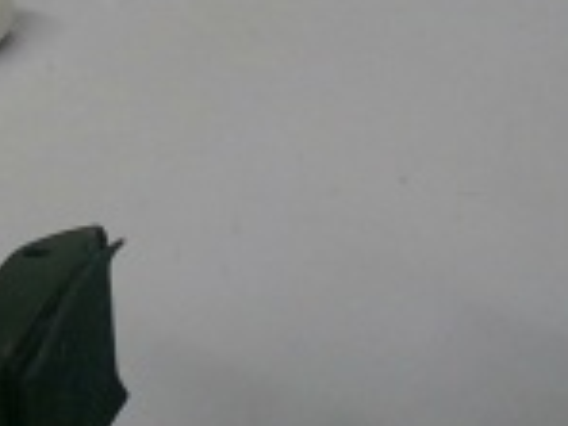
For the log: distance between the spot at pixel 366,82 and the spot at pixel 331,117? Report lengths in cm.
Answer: 1.4 cm
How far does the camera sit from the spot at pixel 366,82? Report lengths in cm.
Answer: 19.7 cm
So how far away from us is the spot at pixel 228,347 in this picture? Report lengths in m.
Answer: 0.149 m
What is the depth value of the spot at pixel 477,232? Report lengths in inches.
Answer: 6.3 in
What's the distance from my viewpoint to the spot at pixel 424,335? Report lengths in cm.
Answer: 14.6 cm
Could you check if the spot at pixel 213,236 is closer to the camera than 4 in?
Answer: no
